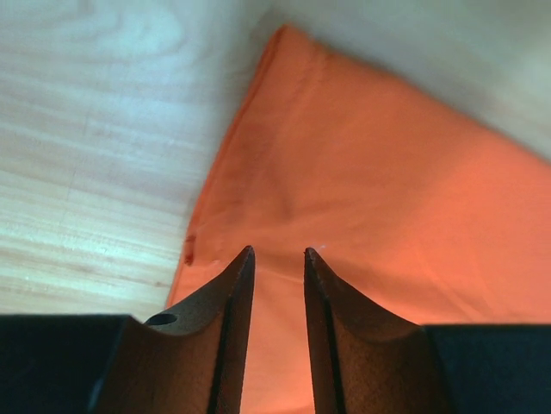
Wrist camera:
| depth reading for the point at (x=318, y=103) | 13.9cm |
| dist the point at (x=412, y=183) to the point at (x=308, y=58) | 8.0cm |
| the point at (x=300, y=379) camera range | 25.4cm |
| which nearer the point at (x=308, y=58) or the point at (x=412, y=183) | the point at (x=308, y=58) |
